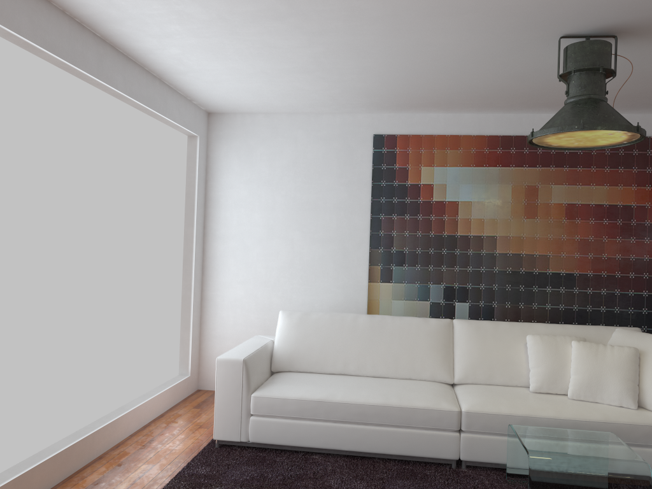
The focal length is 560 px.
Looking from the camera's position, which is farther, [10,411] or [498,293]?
[10,411]

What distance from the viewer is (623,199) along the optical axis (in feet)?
15.1

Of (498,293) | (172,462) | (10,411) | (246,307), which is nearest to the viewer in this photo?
(172,462)

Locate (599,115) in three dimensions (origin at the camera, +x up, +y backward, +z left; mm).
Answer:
(641, -2807, -1359)

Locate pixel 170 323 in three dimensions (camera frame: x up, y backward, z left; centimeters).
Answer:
(-88, -635, 174)

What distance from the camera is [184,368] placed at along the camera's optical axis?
16.1ft

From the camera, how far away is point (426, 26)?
2976 mm

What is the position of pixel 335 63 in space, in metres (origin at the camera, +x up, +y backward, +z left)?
(1.16, -3.63, -0.06)

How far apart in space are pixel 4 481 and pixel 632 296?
451 cm

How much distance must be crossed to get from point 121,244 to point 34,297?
1.05 m

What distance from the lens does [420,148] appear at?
4.85 m

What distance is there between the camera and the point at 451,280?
480cm

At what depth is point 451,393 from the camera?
3729 mm

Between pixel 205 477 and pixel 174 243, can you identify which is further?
pixel 174 243

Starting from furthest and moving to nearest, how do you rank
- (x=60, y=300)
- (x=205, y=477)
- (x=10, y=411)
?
1. (x=60, y=300)
2. (x=10, y=411)
3. (x=205, y=477)

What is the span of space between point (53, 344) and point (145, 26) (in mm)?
4077

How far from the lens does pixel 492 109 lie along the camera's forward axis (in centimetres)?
463

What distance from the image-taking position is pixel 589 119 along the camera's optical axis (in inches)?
110

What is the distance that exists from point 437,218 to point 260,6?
257 centimetres

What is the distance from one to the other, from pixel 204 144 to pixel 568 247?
128 inches

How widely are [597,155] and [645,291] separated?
118cm

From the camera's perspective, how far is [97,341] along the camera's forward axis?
610 cm

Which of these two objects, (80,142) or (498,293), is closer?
(498,293)
